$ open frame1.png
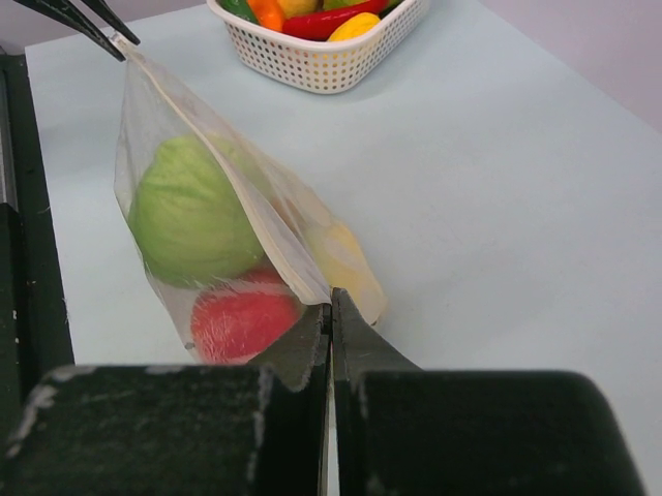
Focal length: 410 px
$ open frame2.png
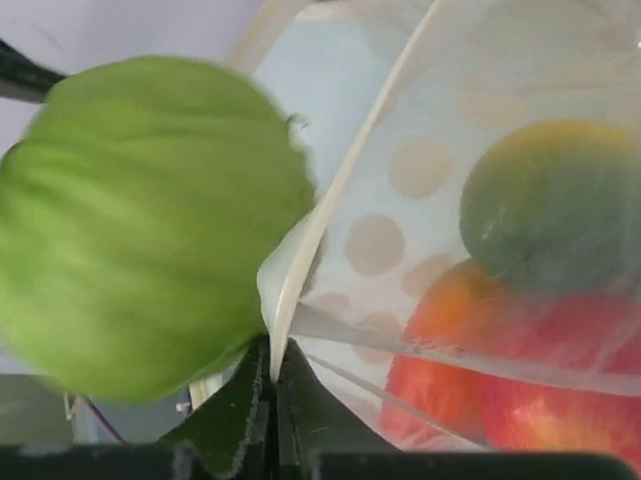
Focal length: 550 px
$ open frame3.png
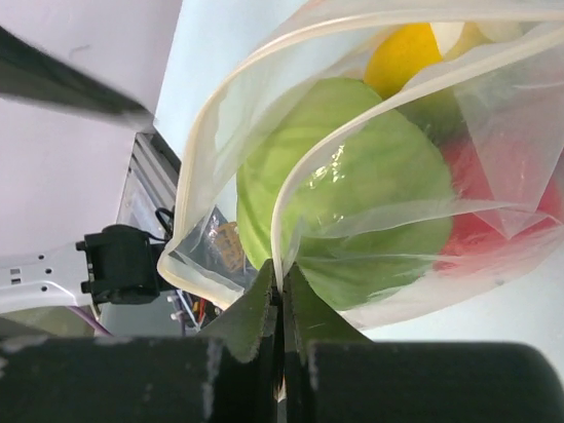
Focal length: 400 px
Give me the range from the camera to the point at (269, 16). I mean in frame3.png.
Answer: 43.6 cm.
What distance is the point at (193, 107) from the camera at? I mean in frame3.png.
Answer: 56.3 cm.
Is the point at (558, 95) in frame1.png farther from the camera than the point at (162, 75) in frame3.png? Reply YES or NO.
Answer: NO.
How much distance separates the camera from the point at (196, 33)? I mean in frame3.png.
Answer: 55.4 cm.
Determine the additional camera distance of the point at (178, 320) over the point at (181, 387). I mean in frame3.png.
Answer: 55.0 cm.
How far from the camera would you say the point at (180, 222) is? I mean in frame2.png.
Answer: 12.8 cm.
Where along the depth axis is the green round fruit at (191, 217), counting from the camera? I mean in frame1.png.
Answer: 22.4 cm.
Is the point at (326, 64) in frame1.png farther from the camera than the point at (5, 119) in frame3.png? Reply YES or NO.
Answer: NO.
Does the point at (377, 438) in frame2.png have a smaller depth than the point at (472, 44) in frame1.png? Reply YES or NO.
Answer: YES.
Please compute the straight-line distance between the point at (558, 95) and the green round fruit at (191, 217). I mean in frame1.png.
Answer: 53.2 cm.
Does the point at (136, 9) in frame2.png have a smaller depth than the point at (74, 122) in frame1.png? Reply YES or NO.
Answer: NO.
